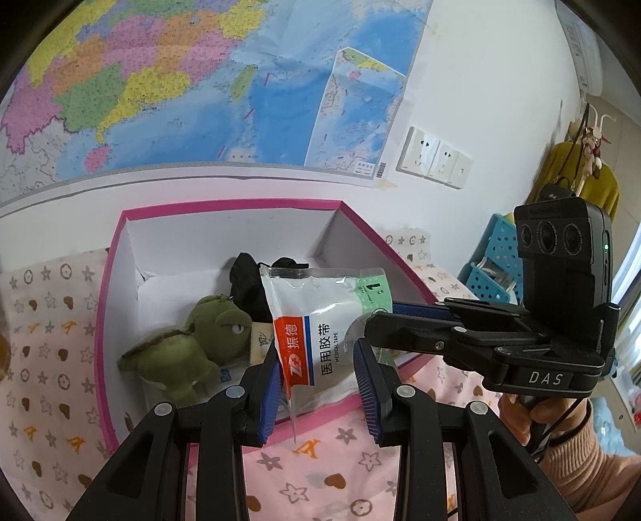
For the log: distance between the pink box seen at (224, 206) and the surface at (461, 196)? [cm] Tell me briefly.
About 56.0cm, straight-line.
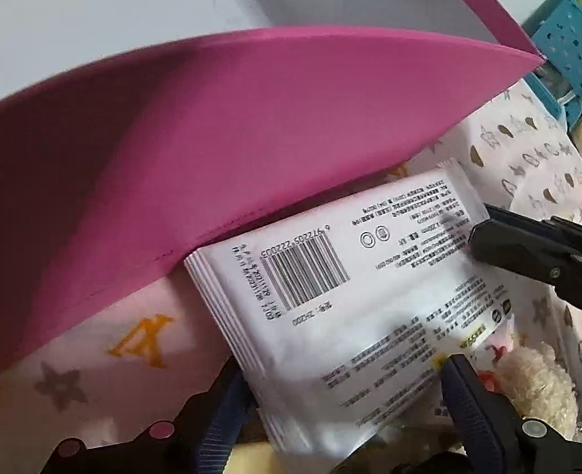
For the log: distance between the surface at (339, 147) and the surface at (464, 346)? [cm] Tell me briefly.
About 8.8cm, straight-line.
